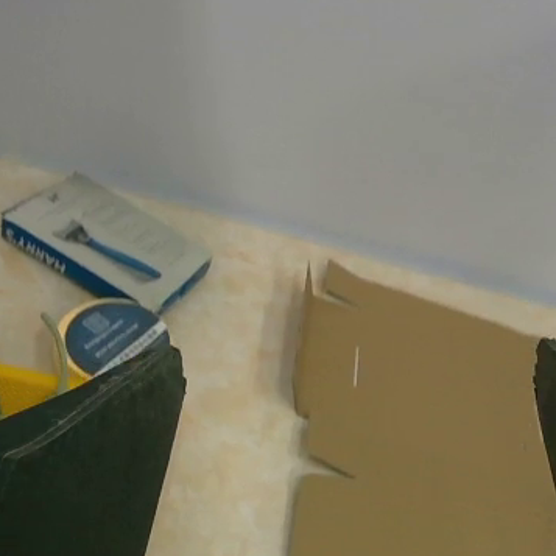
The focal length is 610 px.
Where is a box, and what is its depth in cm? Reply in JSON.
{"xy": [75, 226], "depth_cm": 65.3}
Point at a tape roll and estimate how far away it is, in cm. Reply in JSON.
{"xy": [111, 330], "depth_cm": 57.8}
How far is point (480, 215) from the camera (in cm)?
84.5
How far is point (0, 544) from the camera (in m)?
0.075
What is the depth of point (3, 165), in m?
0.719
